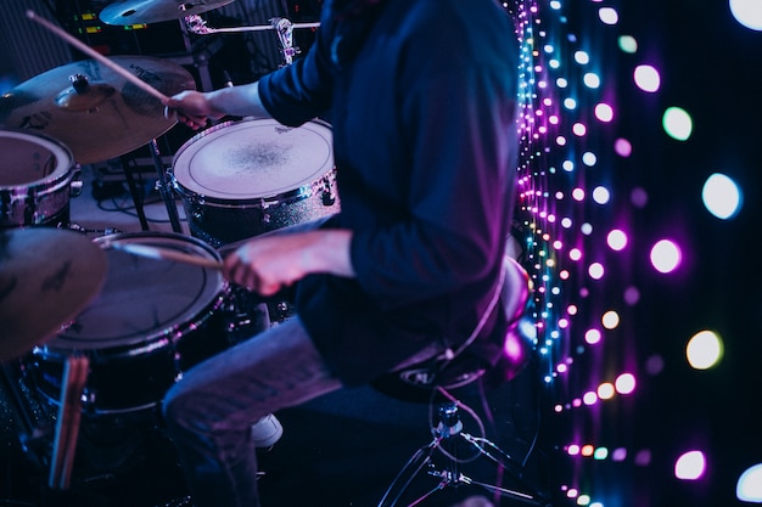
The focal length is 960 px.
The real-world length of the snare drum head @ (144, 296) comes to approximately 0.35 metres.
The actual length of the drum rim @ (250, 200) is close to 0.37 metres.
